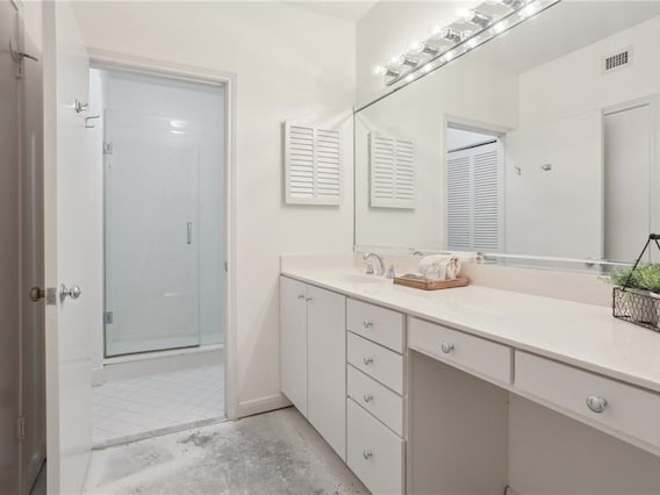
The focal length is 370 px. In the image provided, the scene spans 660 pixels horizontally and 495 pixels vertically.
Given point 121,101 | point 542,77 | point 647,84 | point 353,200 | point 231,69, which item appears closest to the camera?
point 647,84

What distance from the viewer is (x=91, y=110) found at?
237 cm

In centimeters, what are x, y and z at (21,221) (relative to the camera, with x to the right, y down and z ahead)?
(-119, -10, 136)

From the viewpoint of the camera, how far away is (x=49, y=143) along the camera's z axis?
1116 millimetres

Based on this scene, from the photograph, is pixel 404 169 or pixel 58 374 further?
pixel 404 169

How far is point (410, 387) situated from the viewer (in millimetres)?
1184

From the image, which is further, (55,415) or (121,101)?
(121,101)

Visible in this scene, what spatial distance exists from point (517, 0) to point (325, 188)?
4.27 ft

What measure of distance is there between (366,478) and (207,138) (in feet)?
9.48

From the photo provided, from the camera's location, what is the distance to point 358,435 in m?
1.43

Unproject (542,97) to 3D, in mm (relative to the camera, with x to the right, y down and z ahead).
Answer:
(782, -557, 1386)

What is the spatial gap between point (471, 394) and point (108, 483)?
5.02 ft

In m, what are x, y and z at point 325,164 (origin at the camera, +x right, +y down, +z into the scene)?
(-0.03, -0.53, 2.33)

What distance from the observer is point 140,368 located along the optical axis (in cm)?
271

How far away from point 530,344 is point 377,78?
75.6 inches

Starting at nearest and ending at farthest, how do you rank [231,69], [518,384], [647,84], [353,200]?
[518,384]
[647,84]
[231,69]
[353,200]

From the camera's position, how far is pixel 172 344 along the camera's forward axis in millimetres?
3063

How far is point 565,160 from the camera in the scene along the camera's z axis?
1.33m

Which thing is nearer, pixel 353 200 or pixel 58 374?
pixel 58 374

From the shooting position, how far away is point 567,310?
114cm

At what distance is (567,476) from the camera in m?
1.26

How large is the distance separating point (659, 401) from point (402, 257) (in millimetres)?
1476

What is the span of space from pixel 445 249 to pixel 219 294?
224 cm
